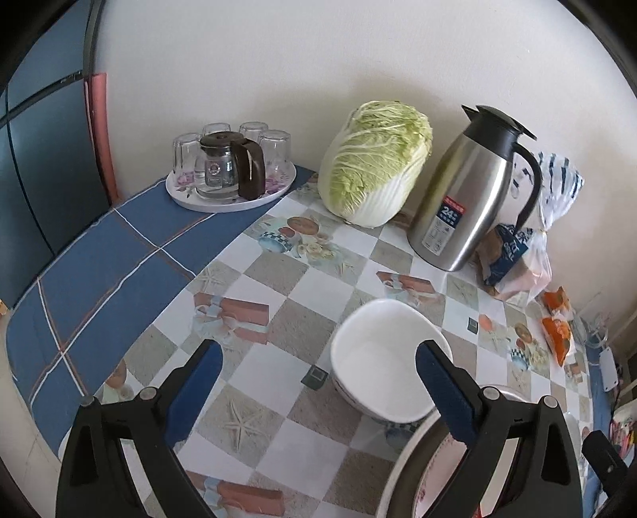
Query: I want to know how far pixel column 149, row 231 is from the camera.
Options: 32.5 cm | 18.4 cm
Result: 32.5 cm
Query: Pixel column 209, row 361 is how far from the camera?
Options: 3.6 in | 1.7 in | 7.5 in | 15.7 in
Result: 3.6 in
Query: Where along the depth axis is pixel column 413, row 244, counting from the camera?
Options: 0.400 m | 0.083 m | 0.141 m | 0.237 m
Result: 0.400 m
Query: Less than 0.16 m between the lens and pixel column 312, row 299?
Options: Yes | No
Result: No
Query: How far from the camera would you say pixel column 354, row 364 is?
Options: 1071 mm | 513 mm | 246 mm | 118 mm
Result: 246 mm
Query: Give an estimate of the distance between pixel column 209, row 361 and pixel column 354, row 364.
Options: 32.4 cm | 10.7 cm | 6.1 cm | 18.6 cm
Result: 18.6 cm
